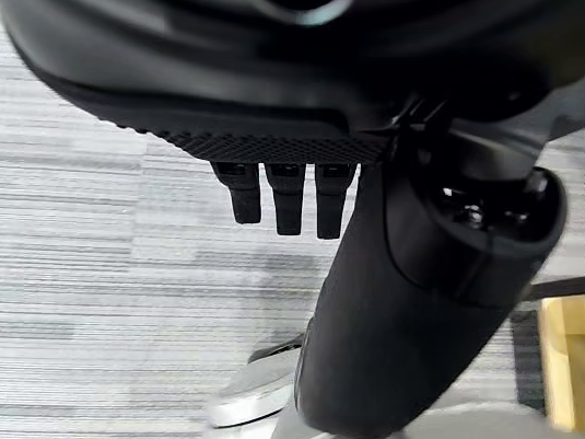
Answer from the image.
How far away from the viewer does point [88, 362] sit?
54.5 cm.

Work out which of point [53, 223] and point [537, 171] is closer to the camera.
The closer one is point [537, 171].

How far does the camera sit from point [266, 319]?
Depth: 55.7 cm.

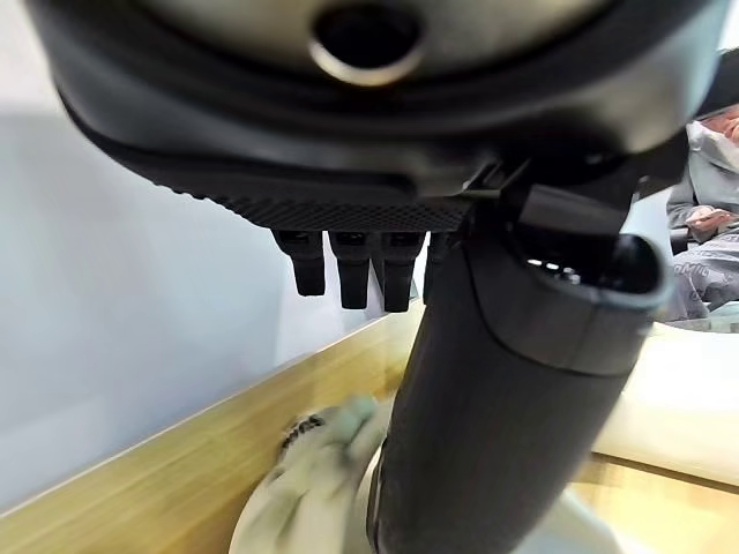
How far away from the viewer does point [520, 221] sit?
5.3 cm.

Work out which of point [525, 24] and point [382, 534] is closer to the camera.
The closer one is point [525, 24].

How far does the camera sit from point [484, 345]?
Depth: 5.5 cm.

